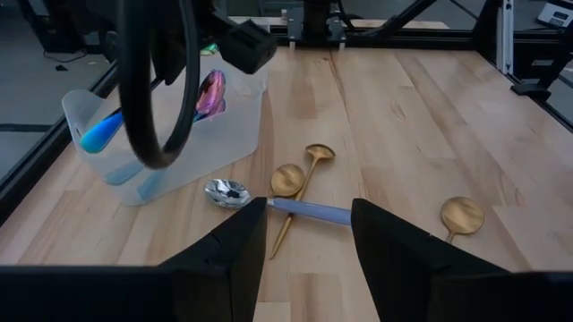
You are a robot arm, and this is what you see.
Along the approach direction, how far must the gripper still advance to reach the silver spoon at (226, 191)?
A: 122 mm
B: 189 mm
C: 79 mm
B

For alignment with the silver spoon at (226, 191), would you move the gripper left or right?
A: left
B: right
A

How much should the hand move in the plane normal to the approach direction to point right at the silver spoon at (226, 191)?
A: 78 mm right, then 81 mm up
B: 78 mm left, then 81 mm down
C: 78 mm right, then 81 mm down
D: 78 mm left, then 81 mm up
B

